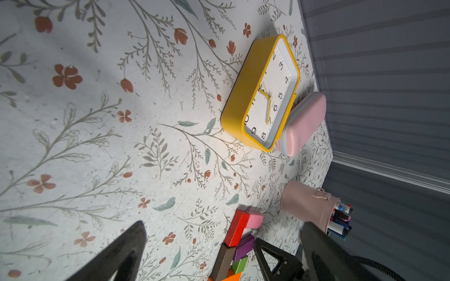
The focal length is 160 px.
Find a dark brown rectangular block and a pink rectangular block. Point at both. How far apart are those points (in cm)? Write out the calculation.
Dark brown rectangular block: at (224, 260), depth ≈ 28.3 cm
Pink rectangular block: at (256, 217), depth ≈ 32.7 cm
Offset across the image ≈ 8.6 cm
Depth offset = 32.7 − 28.3 = 4.4 cm
Distance = √(offset across the image² + depth offset²) = √(8.6² + 4.4²) = 9.7 cm
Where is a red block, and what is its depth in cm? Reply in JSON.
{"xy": [241, 218], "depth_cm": 29.2}
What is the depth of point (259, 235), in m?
0.384
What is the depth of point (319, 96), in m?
0.362
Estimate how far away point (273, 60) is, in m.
0.235
